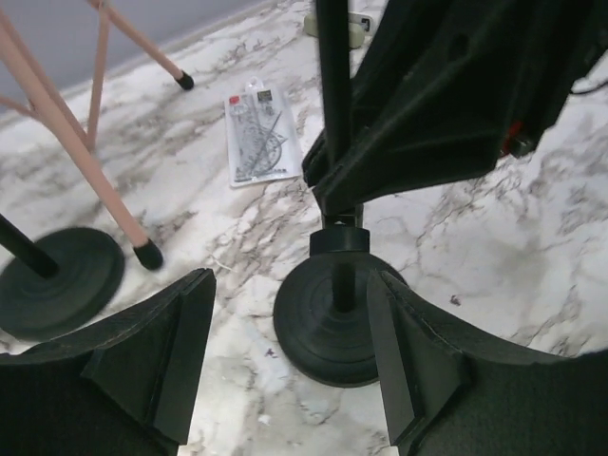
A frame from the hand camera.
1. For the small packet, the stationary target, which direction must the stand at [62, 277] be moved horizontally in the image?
right
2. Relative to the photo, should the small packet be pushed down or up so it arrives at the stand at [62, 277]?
down
